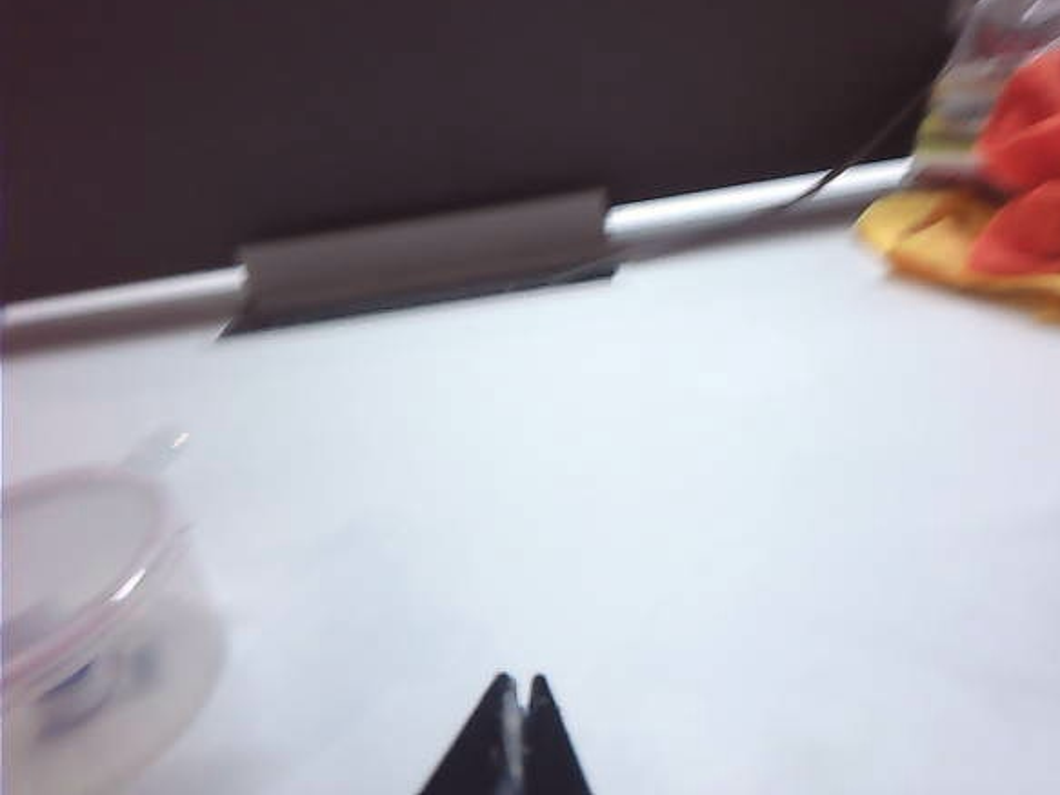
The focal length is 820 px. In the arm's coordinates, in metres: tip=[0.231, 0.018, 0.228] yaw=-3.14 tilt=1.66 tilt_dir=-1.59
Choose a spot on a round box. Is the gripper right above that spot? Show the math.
Round box: at (82, 633)
Going straight down, the gripper lands: below the picture
Error right in the picture ≈ -0.219 m
Error up in the picture ≈ 0.162 m
Picture right, in the arm's axes = (cos(yaw), sin(yaw)) = (cos(-3.14), sin(-3.14)) = (-1.000, -0.002)
Picture up, in the arm's axes = (-sin(yaw), cos(yaw)) = (0.002, -1.000)
Move = error right · picture right + error up · picture up = -0.219 · (-1.000, -0.002) + 0.162 · (0.002, -1.000) = (0.219, -0.162) m
New position = tip + move = (0.231, 0.018) + (0.219, -0.162) = (0.450, -0.144) m
Distance to move = √(0.219² + (-0.162)²) = 0.272 m
Lined up (within 0.02 m)? 0.272 ≥ 0.02, so no
